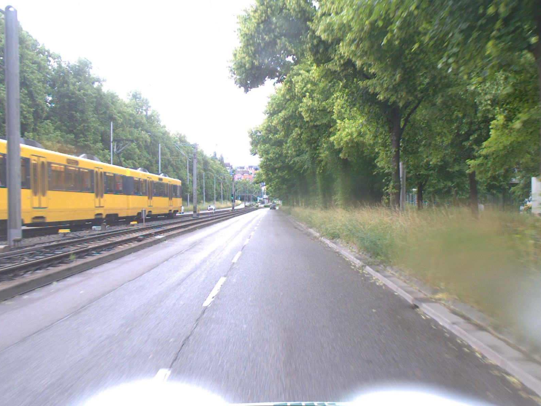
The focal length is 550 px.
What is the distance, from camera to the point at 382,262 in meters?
12.5

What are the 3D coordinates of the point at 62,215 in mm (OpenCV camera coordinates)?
(-9453, 533, 25106)

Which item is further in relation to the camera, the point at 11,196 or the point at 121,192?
the point at 121,192

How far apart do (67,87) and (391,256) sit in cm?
5536

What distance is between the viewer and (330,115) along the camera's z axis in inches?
1006

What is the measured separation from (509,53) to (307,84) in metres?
18.7

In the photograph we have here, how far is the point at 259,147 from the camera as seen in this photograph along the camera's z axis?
47.2 m

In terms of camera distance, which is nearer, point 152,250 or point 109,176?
point 152,250

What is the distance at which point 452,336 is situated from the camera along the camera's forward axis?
6390 millimetres

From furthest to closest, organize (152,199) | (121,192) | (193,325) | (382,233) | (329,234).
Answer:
(152,199) > (121,192) > (329,234) > (382,233) > (193,325)

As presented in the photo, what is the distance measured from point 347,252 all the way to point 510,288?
964 cm

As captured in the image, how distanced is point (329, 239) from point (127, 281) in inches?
465

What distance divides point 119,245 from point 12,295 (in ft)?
30.9

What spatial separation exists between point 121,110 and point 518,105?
6418 centimetres

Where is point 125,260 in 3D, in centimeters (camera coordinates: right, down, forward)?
(-366, 139, 1397)

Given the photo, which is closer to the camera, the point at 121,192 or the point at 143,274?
the point at 143,274

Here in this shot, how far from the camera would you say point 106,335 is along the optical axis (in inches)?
244

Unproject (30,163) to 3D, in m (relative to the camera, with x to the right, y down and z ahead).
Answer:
(-9.72, -1.52, 22.47)

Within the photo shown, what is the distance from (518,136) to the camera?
19.5 metres

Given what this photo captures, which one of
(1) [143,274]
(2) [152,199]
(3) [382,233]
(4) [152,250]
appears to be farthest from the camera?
(2) [152,199]

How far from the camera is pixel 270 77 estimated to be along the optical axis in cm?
1684

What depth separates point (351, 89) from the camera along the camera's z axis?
1907 centimetres

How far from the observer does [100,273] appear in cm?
1145
